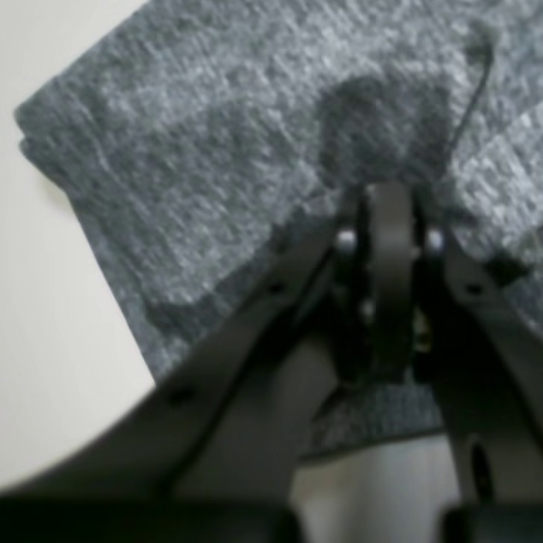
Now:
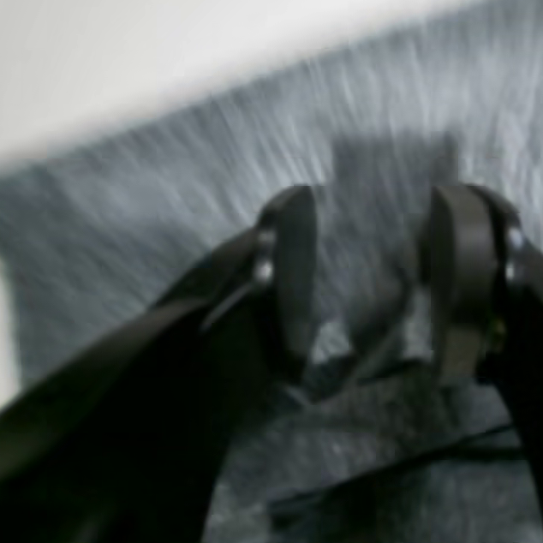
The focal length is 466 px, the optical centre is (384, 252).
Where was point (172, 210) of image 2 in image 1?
[218, 91]
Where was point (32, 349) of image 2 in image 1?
[122, 272]
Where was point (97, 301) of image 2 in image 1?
[170, 205]
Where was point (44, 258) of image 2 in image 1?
[108, 180]
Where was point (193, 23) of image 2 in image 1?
out of view
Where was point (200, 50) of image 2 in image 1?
out of view
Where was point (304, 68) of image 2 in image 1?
out of view
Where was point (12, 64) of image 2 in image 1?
[10, 8]
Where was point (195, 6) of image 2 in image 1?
out of view
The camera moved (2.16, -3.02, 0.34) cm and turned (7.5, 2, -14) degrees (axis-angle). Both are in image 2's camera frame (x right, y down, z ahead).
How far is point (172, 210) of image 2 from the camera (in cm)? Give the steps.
In image 1: (218, 91)
Lens distortion: small
With the camera's turn undone = (218, 91) rotated by (-7.5, -2, 14) degrees = (242, 119)
Disparity in y = 119 - 210 = -91 px
Pixels from centre = 119 - 252 = -133 px
Depth = (focal length · move down - pixels from centre · move ahead) / disparity = (466 · (-3.02) - (-133) · 0.34) / (-91) = (-1407.32 - (-45.22)) / (-91) = -1362.1 / (-91) = 15.0 cm
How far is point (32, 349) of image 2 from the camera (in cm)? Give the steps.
In image 1: (122, 272)
Lens distortion: small
With the camera's turn undone = (122, 272) rotated by (-7.5, -2, 14) degrees = (94, 266)
Disparity in y = 266 - 349 = -83 px
Pixels from centre = 266 - 252 = 14 px
Depth = (focal length · move down - pixels from centre · move ahead) / disparity = (466 · (-3.02) - 14 · 0.34) / (-83) = (-1407.32 - 4.76) / (-83) = -1412.08 / (-83) = 17.0 cm
